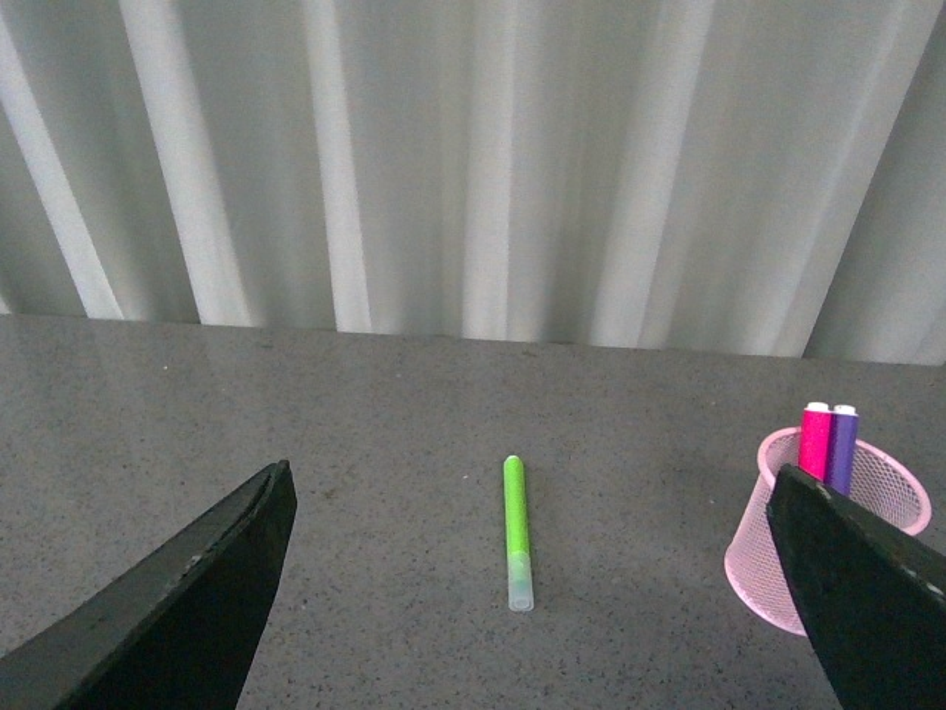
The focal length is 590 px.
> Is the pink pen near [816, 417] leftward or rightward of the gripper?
right
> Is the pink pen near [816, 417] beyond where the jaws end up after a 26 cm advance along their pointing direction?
no
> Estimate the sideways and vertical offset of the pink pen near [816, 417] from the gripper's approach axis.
17.8 cm to the right, 11.5 cm down
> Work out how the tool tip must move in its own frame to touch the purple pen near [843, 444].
18.9 cm to the right, 12.5 cm down, 17.2 cm forward
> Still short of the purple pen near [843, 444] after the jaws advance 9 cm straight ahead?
yes
